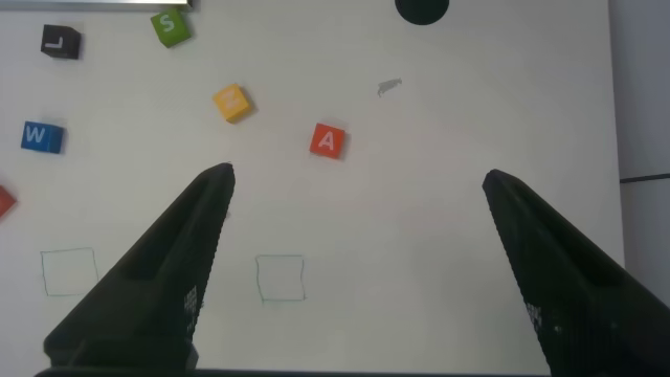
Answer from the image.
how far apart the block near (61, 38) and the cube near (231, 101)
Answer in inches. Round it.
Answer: 8
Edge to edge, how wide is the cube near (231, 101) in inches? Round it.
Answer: 1
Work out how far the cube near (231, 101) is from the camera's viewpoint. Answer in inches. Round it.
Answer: 14
